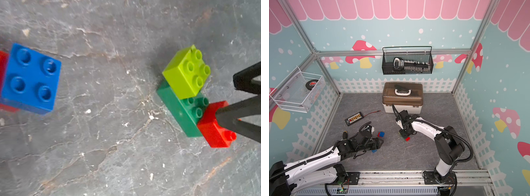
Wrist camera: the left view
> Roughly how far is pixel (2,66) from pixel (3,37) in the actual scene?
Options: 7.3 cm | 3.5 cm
3.5 cm
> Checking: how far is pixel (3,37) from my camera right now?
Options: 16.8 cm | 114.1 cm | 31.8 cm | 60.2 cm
16.8 cm
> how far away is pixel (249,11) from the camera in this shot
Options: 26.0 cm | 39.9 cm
39.9 cm
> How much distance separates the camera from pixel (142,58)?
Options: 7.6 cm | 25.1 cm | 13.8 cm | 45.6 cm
25.1 cm
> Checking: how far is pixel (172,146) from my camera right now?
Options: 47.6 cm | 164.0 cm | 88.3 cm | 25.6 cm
25.6 cm
